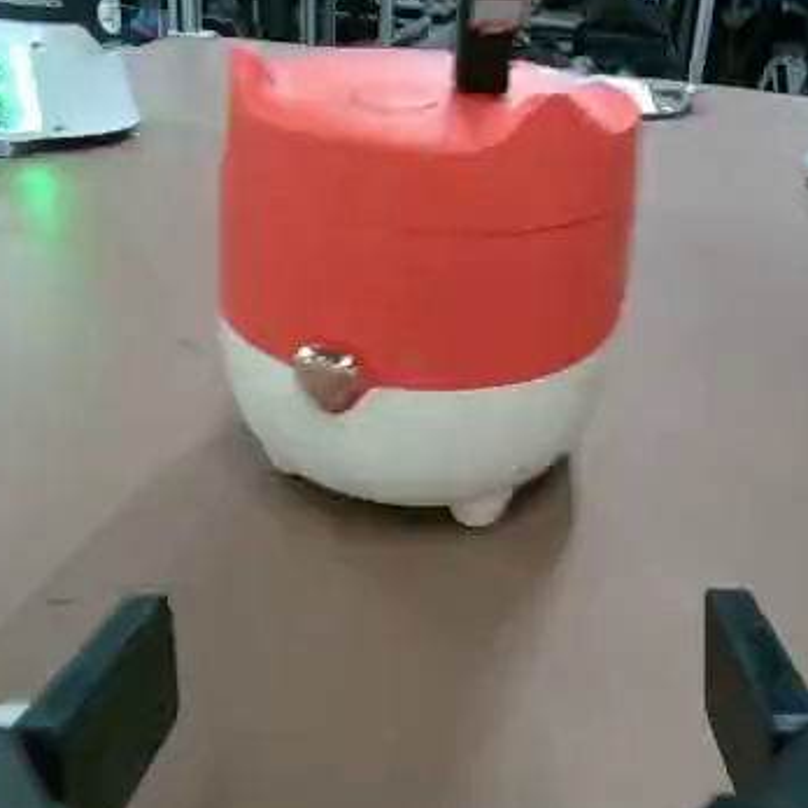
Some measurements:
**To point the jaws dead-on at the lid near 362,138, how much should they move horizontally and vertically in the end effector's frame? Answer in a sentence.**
Go 0.037 meters to the left and 0.085 meters up.

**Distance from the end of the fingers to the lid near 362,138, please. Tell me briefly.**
0.180 meters away.

